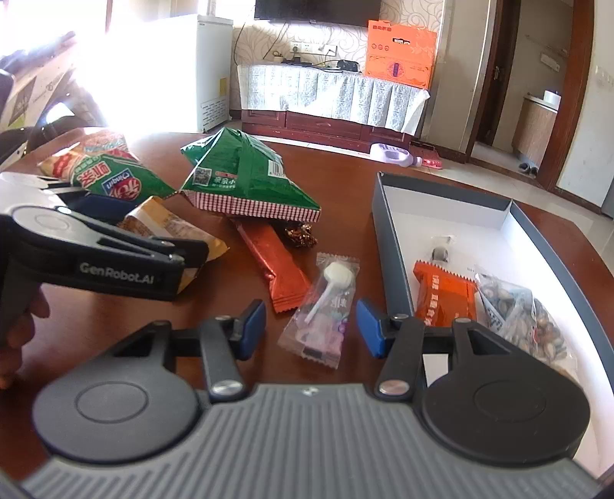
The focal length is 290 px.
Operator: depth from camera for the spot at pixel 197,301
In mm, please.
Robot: It's roughly 185 millimeters from the lens.
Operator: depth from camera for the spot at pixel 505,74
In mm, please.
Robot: It's roughly 2480 millimeters from the lens.
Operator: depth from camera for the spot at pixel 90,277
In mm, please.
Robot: It's roughly 91 millimeters from the lens.
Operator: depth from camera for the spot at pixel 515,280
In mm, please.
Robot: It's roughly 230 millimeters from the lens.
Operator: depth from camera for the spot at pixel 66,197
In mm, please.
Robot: It's roughly 157 millimeters from the lens.
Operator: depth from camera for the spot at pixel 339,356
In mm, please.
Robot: It's roughly 149 millimeters from the lens.
